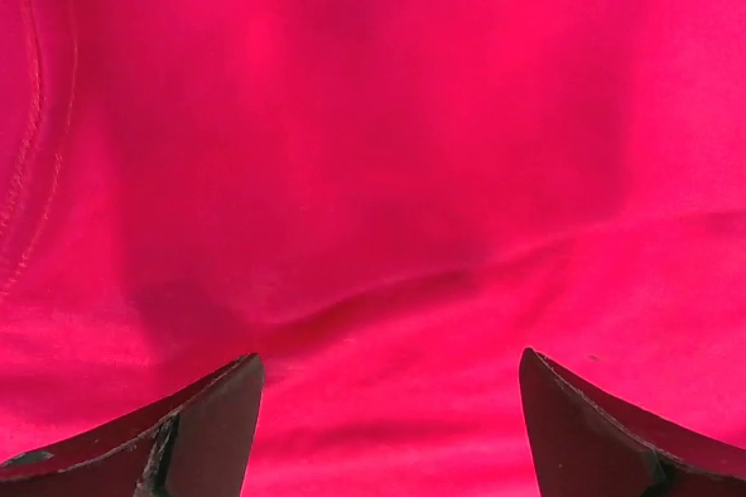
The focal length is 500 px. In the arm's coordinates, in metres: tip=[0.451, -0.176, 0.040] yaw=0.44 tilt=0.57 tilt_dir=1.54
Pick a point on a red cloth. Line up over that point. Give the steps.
Red cloth: pixel (381, 196)
Going straight down, the gripper lands at: (373, 342)
Gap right in the image ≈ 0.003 m
Gap up in the image ≈ 0.048 m
Image right, in the arm's axes = (cos(yaw), sin(yaw)) = (cos(0.44), sin(0.44)) = (0.905, 0.426)
Image up, in the arm's axes = (-sin(yaw), cos(yaw)) = (-0.426, 0.905)
Move = gap right * image right + gap up * image up = 0.003 * (0.905, 0.426) + 0.048 * (-0.426, 0.905) = (-0.018, 0.045) m
Goal = tip + move = (0.451, -0.176) + (-0.018, 0.045) = (0.433, -0.131) m
Length of the move = sqrt((-0.018)^2 + 0.045^2) = 0.048 m
Lined up before moving (within 0.02 m)? 0.048 >= 0.02, so no
